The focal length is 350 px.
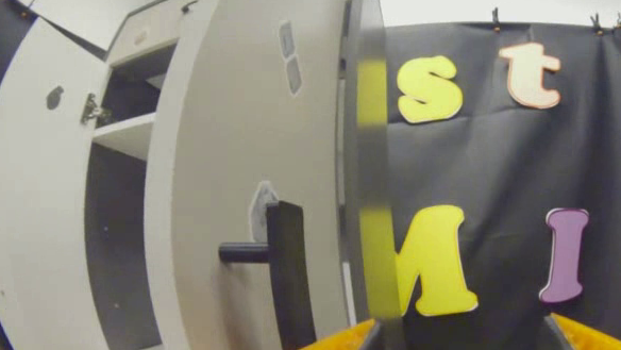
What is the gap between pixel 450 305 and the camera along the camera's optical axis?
72.5 centimetres

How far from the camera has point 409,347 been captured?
2.475 feet

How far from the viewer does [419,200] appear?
32.26 inches

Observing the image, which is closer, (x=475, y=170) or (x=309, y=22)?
(x=309, y=22)

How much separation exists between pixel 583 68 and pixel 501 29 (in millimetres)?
316

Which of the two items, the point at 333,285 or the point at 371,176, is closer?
the point at 333,285

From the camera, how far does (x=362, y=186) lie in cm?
36.6

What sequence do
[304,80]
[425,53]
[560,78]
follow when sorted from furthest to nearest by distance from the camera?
[425,53] → [560,78] → [304,80]

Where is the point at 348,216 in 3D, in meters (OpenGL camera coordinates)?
(0.037, -0.047, -0.339)

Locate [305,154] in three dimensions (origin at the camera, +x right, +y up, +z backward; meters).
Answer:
(-0.004, 0.019, -0.289)

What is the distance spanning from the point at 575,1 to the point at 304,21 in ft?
4.477

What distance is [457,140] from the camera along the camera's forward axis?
2.727 feet

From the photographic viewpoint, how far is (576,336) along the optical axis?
88 mm

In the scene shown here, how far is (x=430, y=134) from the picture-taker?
0.870 meters

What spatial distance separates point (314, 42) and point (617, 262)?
937 millimetres

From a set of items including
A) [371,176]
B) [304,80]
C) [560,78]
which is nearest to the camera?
[304,80]

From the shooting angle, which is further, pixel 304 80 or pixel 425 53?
pixel 425 53

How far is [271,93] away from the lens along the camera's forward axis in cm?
23.8

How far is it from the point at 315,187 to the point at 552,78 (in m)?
0.896

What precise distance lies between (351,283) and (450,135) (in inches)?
26.01

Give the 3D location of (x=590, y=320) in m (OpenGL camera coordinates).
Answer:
(0.718, -0.470, -0.612)

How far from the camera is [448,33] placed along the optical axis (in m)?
0.961

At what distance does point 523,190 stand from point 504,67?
1.436 ft
